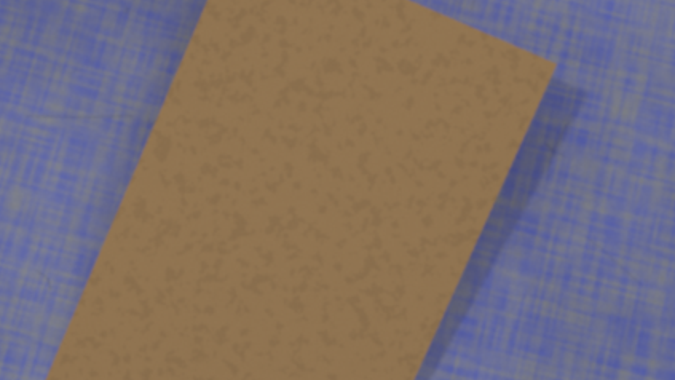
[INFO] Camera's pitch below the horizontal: 85°
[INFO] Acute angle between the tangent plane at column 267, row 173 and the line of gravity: 78°
